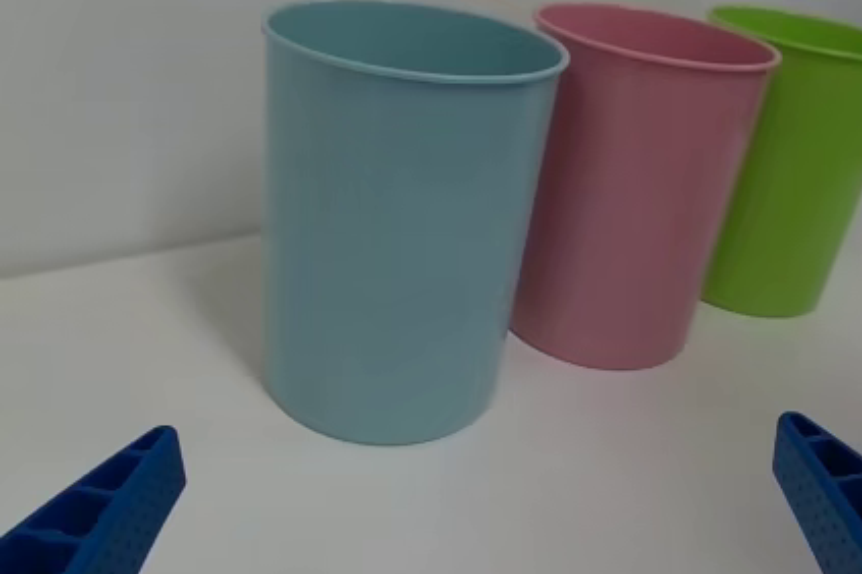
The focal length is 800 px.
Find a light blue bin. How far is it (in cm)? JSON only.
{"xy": [398, 184], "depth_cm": 37.1}
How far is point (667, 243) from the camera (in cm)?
50.5
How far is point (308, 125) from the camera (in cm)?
36.9
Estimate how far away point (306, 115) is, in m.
0.368
